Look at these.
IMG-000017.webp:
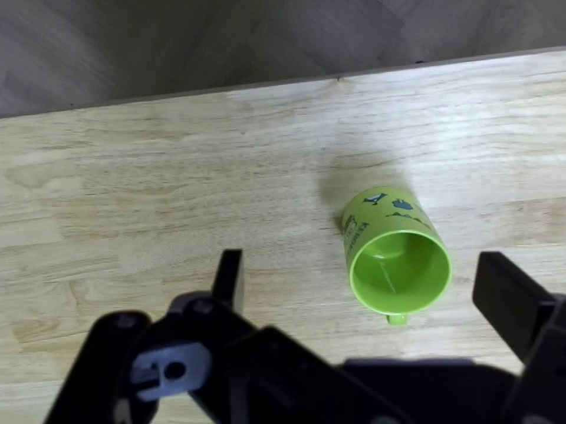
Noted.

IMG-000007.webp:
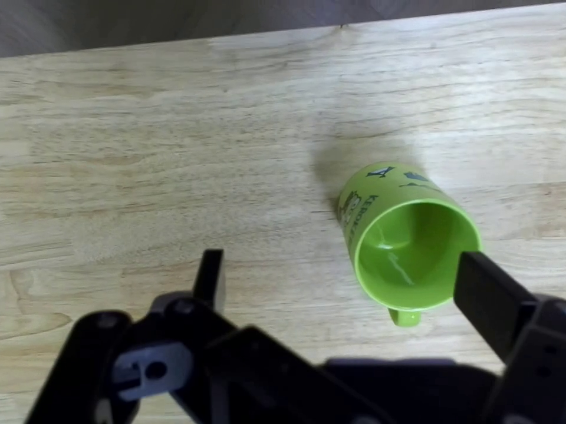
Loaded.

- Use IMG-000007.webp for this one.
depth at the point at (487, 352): 439 mm
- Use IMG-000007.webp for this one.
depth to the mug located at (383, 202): 289 mm
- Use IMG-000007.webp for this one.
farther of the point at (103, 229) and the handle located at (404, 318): the point at (103, 229)
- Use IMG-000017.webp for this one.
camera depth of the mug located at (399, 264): 437 mm
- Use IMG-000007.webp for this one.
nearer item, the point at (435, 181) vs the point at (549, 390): the point at (549, 390)
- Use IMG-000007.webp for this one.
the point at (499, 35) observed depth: 332 mm
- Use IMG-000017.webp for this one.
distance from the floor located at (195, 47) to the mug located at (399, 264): 816 mm
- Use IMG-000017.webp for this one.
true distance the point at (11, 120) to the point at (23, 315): 243 mm
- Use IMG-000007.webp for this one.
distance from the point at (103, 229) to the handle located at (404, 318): 270 mm
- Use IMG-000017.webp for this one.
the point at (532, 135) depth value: 401 mm
